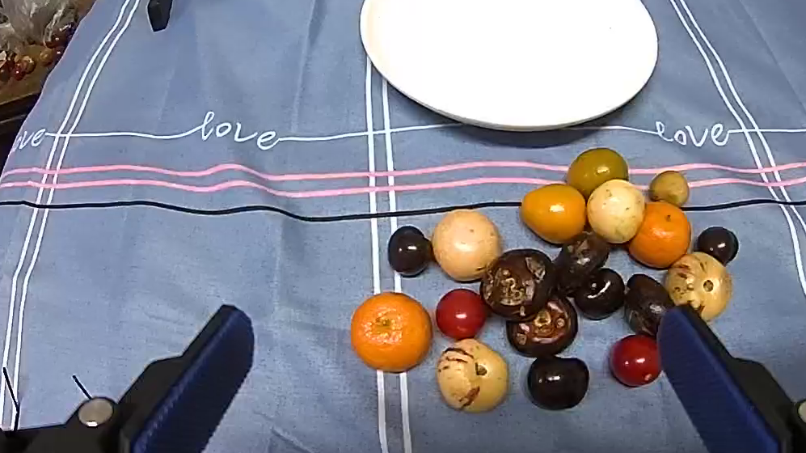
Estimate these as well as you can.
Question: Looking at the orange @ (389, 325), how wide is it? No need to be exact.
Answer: 44 millimetres

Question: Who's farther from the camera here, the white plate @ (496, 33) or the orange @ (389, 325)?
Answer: the white plate

